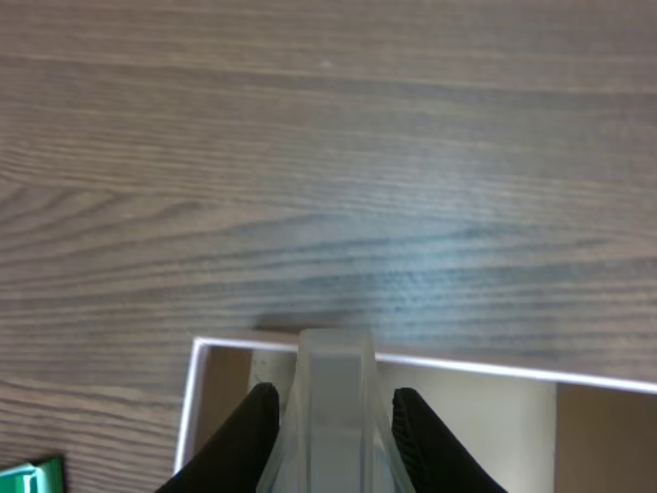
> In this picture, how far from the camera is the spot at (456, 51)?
Maybe 29.8 cm.
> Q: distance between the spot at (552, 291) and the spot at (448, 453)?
Approximately 23.7 cm.
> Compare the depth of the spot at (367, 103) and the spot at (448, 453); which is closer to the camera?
Looks like the spot at (448, 453).
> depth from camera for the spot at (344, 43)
It's 30.3 cm away.
